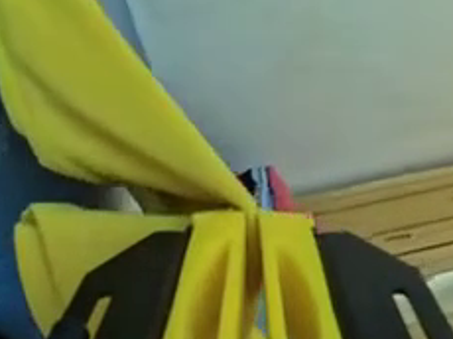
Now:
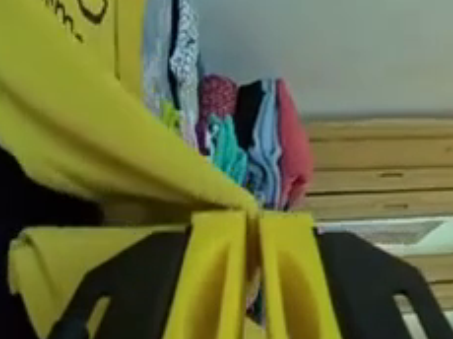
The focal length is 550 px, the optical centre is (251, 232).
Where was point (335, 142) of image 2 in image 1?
[336, 213]
